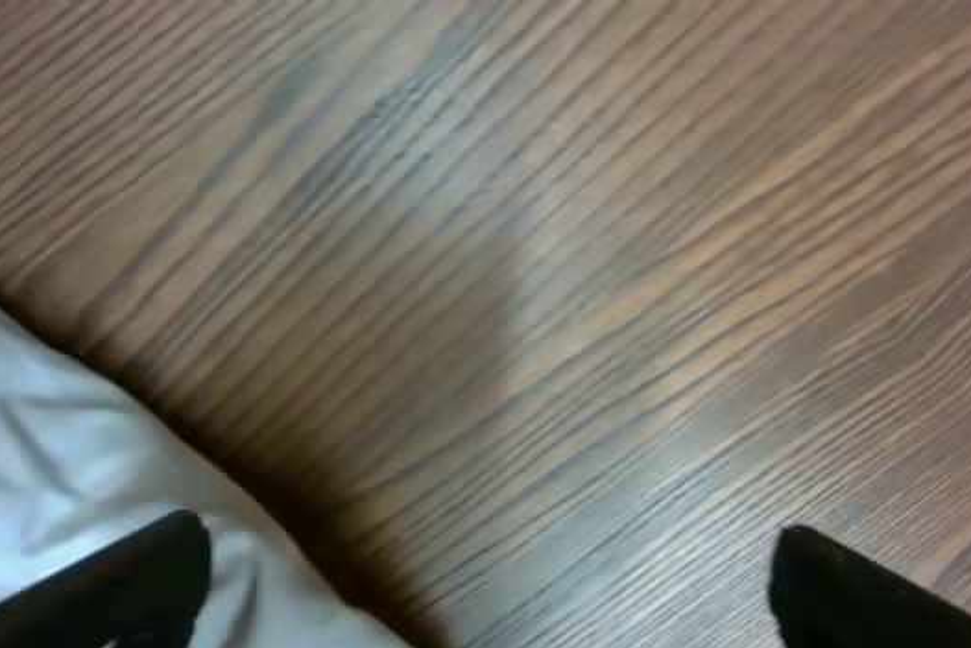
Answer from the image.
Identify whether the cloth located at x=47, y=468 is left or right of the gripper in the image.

left

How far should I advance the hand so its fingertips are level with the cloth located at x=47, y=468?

53 millimetres

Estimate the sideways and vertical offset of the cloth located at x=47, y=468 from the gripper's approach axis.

116 millimetres to the left; 27 millimetres down

